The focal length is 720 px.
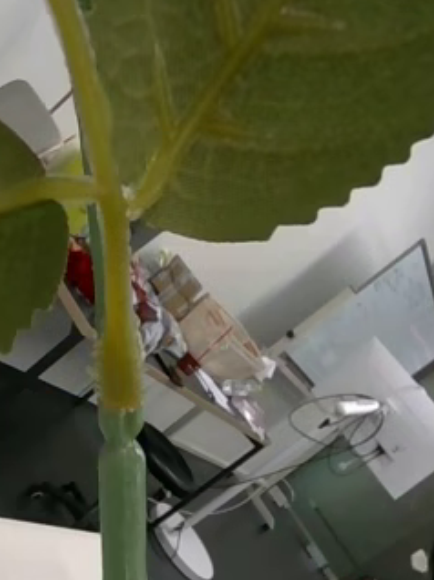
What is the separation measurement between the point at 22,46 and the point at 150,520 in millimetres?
2170

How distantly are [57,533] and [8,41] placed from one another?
162.1 cm

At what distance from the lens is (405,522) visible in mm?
5863

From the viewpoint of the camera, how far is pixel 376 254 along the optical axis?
13.980 feet

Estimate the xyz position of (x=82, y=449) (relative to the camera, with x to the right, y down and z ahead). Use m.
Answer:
(-0.628, 0.750, 3.266)

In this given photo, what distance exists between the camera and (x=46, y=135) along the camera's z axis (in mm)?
1495

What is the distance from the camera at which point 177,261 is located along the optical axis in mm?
2988

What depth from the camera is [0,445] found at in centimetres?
259.4

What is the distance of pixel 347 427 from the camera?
3608mm

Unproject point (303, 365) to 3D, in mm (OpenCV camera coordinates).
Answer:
(481, 434, 4095)

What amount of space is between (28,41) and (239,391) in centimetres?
168.5

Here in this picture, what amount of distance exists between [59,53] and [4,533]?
1.751 metres

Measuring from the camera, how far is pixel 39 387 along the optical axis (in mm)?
3343

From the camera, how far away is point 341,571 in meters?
5.884

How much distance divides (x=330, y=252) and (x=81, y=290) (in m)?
2.191

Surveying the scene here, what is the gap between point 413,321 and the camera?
463.8 cm

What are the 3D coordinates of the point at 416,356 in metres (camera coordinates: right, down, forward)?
(1.391, 0.484, 5.207)

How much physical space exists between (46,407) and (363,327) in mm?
1926
